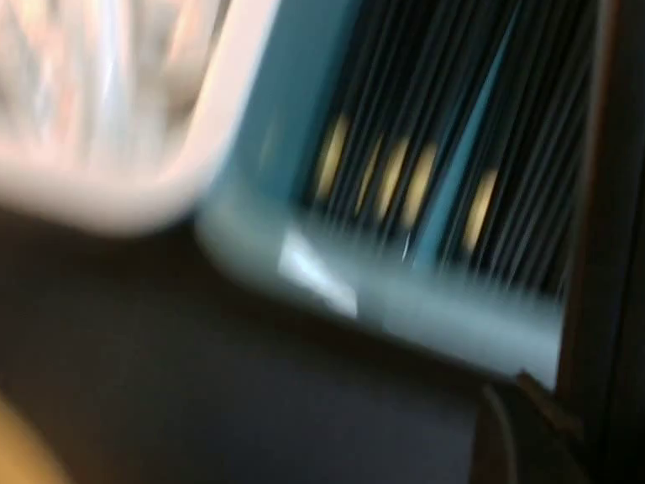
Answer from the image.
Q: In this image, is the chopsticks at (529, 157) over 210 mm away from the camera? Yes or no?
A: Yes.
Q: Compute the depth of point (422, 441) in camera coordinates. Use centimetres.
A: 31.9 cm.
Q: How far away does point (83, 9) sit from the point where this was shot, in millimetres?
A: 268 mm.
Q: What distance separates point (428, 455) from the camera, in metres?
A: 0.318 m.
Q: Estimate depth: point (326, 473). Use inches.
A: 12.4 in.
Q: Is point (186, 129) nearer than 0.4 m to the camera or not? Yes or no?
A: Yes.
